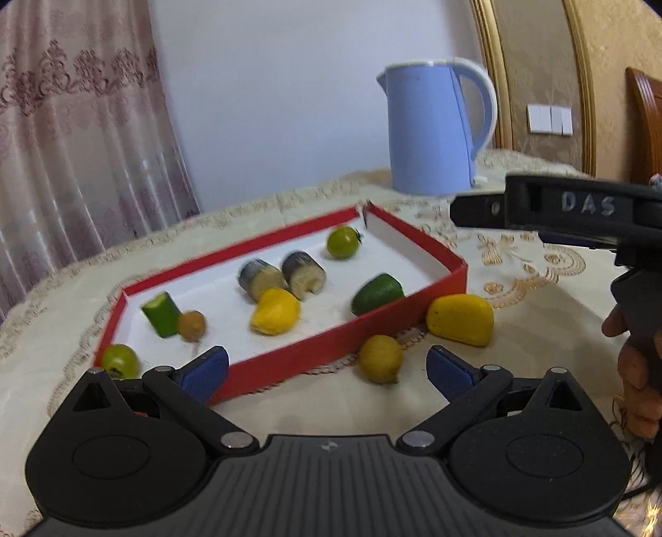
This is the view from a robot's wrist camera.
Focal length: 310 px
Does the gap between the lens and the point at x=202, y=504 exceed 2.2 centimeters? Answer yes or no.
Yes.

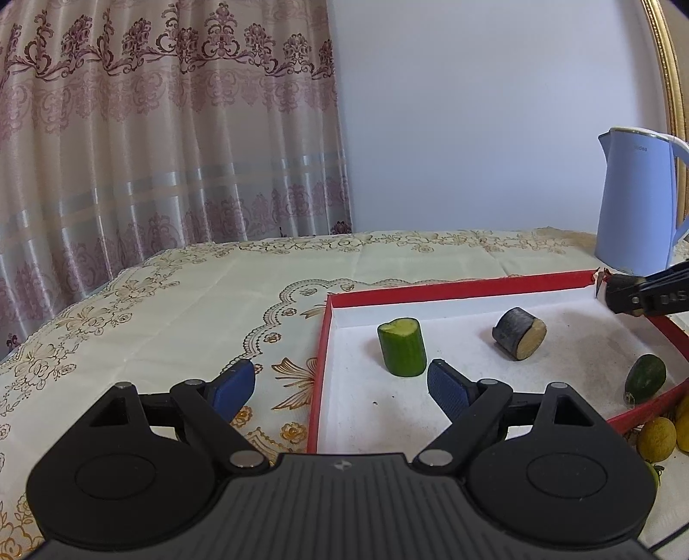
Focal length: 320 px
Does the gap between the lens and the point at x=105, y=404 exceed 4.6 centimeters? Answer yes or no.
Yes.

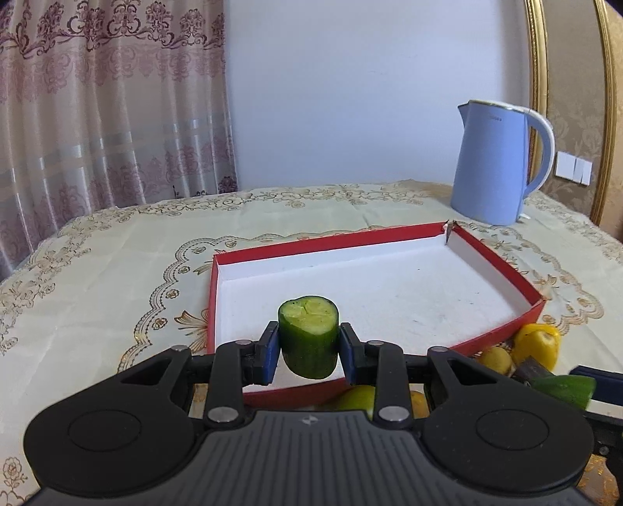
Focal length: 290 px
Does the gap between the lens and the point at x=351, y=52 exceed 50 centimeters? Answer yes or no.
Yes.

